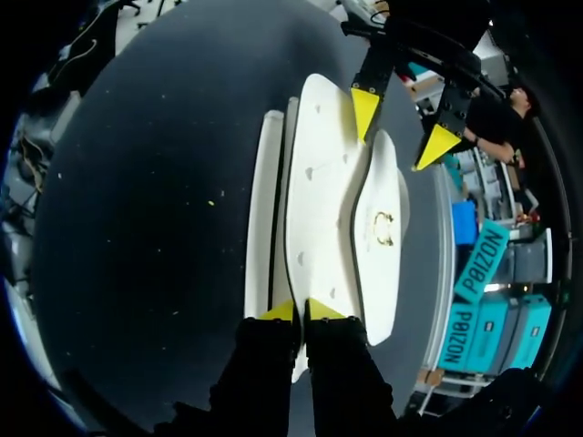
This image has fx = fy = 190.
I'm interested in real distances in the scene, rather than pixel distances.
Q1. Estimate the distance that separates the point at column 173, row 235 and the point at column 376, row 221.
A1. 14.4 cm

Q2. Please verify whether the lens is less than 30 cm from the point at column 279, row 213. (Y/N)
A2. Y

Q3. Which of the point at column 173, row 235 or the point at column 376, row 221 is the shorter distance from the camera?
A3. the point at column 173, row 235

